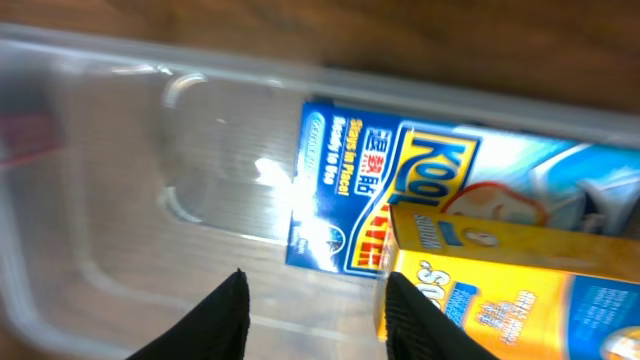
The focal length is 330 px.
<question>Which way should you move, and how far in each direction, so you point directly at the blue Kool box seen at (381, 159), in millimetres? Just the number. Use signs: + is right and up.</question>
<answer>[32, 11]</answer>
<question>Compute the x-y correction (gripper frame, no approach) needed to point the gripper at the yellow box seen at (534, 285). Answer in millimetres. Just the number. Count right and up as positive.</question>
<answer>[98, -33]</answer>
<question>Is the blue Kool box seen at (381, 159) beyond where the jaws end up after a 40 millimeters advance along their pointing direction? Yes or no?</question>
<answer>yes</answer>
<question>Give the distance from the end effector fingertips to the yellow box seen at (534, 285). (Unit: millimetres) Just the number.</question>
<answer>111</answer>
